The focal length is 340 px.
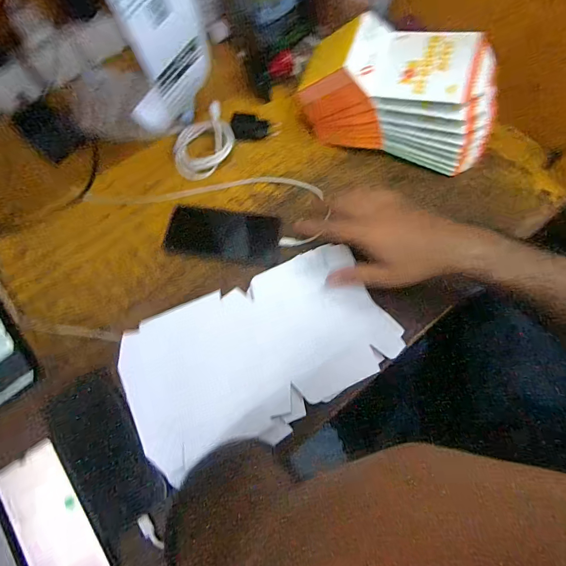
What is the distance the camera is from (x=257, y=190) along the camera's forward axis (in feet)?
1.729

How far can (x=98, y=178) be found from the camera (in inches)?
21.42

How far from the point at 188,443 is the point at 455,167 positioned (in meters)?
0.503

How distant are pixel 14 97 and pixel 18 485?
0.572m

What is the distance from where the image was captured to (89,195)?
53.1cm

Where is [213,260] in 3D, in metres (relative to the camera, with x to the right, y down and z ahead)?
(-0.098, -0.031, 0.484)

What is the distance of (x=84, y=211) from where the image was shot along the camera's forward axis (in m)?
0.517

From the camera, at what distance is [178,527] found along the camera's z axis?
0.360 m

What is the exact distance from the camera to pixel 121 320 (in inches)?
17.80

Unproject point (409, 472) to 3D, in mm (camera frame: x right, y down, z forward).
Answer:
(143, 215, 389)

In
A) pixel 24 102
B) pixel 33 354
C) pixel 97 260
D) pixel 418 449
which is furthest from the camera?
pixel 24 102

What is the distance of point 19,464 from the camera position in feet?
1.267

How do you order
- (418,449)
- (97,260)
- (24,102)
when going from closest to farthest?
(418,449) < (97,260) < (24,102)

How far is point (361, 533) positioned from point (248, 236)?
0.380 m

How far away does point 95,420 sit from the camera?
15.96 inches

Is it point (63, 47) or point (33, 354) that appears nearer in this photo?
point (33, 354)

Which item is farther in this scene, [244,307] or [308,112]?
[308,112]

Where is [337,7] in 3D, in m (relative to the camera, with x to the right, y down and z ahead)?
(0.086, -0.436, 0.544)

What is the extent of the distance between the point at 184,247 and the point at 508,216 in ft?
1.556

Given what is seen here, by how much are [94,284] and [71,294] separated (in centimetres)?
3.3

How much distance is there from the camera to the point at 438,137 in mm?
459

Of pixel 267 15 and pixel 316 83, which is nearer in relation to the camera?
pixel 316 83

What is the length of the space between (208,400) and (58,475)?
0.179m
